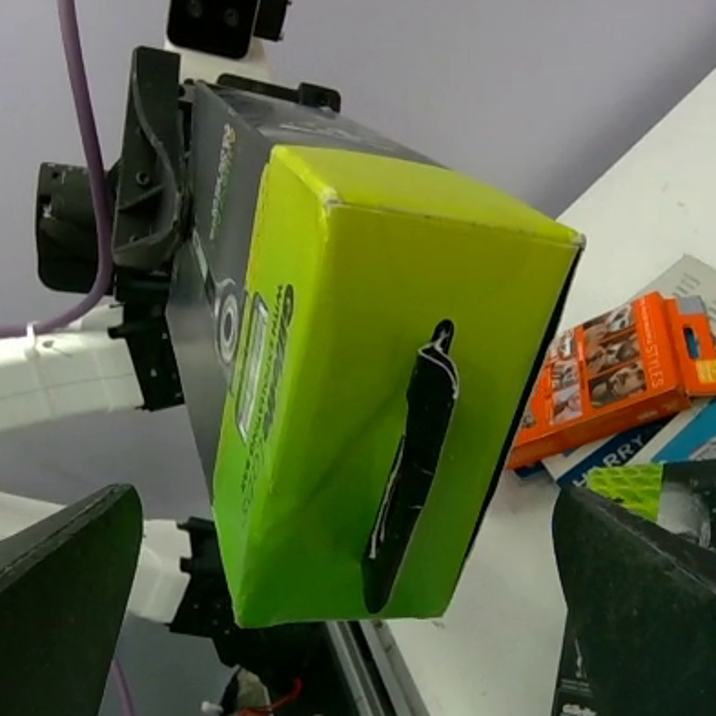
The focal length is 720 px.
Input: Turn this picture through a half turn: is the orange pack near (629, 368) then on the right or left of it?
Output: left
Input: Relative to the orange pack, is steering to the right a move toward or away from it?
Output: toward
